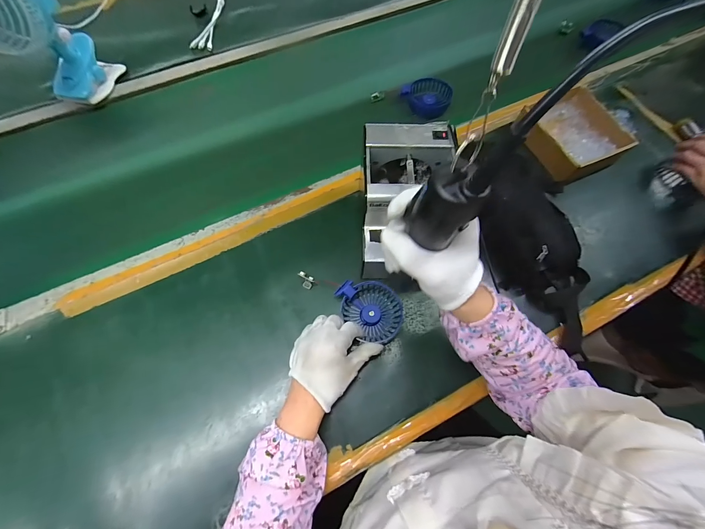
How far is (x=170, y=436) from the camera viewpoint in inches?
15.54

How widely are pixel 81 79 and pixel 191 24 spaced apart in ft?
0.915

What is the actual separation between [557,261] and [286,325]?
408 mm

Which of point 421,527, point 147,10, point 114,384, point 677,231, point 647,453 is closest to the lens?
point 647,453

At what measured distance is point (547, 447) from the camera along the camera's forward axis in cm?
25.5

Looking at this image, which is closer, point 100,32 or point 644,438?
point 644,438

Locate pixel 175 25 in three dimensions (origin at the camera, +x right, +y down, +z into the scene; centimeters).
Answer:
(-41.5, -56.0, 70.0)

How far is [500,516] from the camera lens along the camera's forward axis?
22.7 cm

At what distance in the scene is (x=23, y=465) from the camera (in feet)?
1.236

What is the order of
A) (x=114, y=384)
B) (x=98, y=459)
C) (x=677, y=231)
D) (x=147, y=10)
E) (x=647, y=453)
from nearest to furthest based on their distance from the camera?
(x=647, y=453)
(x=98, y=459)
(x=114, y=384)
(x=677, y=231)
(x=147, y=10)

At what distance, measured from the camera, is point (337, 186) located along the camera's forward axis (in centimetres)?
53.3

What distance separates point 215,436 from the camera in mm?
394

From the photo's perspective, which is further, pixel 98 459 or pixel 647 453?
pixel 98 459

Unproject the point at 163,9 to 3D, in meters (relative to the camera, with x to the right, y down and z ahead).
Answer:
(-0.450, -0.607, 0.711)

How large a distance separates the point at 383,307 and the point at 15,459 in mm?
515

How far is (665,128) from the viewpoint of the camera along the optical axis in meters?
0.512

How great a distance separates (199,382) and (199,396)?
1.9 cm

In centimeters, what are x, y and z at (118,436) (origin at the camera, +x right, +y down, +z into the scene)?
(-30.9, 22.7, 39.3)

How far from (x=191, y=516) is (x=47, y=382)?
0.277m

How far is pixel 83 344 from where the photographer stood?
43.8 cm

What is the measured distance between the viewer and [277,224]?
1.662ft

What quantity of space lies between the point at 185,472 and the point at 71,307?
306 mm

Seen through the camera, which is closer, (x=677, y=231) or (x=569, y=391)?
(x=569, y=391)
